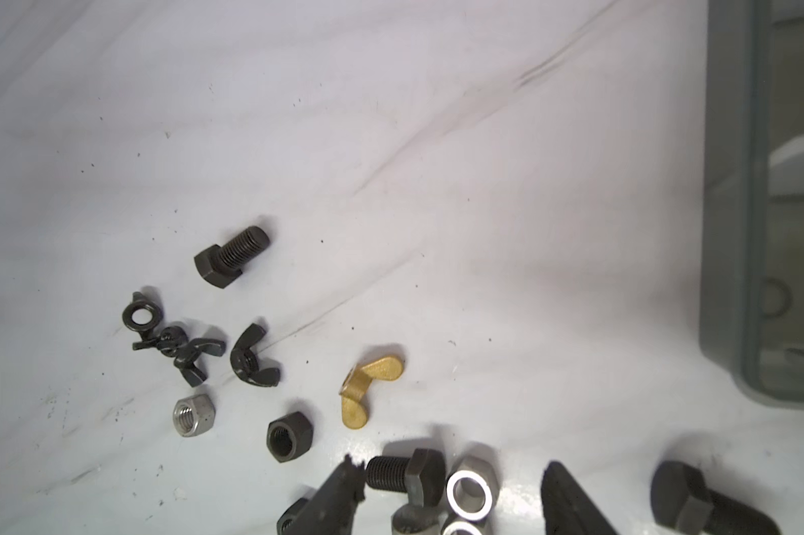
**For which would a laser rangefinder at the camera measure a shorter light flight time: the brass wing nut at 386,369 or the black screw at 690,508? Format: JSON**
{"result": "the black screw"}

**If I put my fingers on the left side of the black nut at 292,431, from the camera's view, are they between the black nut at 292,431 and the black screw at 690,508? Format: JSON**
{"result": "no"}

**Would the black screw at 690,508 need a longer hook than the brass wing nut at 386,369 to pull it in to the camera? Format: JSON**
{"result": "no"}

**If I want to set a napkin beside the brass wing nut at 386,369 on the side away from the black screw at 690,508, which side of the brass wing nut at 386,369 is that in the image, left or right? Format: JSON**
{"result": "left"}

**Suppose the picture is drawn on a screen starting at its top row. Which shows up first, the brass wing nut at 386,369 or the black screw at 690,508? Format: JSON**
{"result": "the brass wing nut"}

